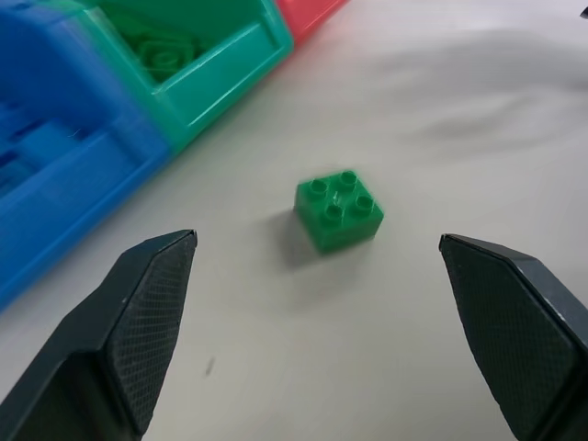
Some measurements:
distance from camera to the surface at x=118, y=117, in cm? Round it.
approx. 15 cm
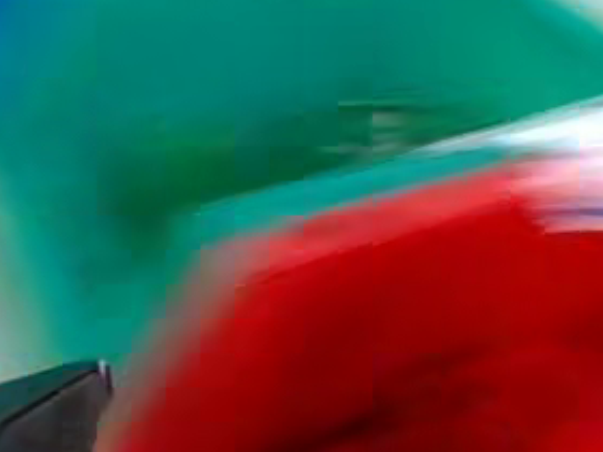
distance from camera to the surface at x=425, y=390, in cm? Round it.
approx. 18 cm
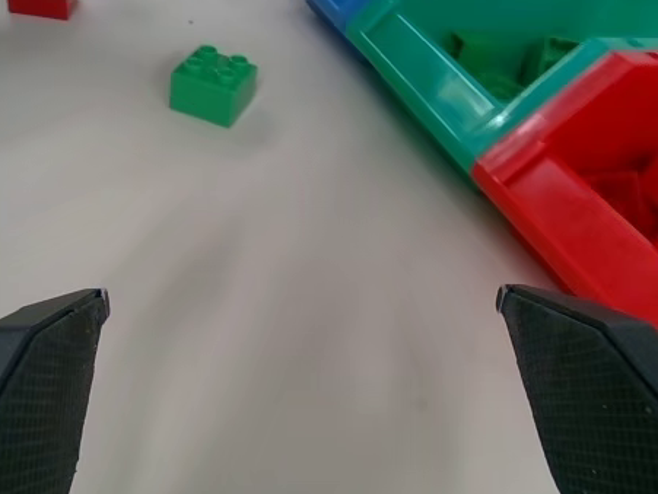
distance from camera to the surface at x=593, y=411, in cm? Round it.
approx. 8 cm
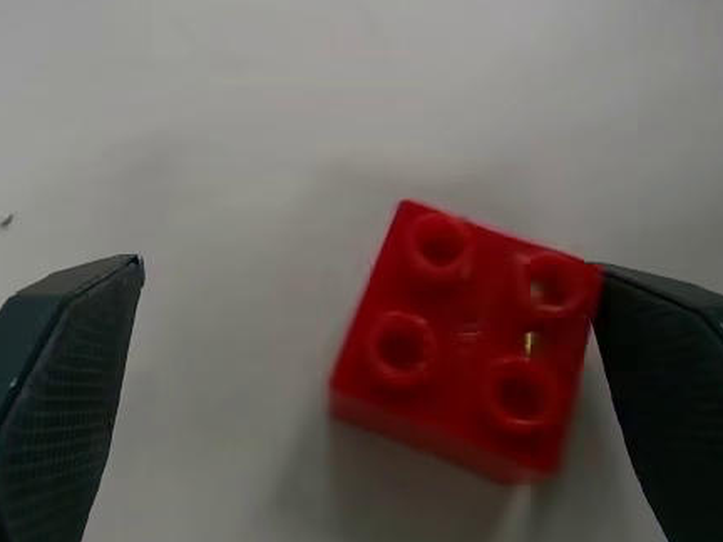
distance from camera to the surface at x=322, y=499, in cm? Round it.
approx. 10 cm
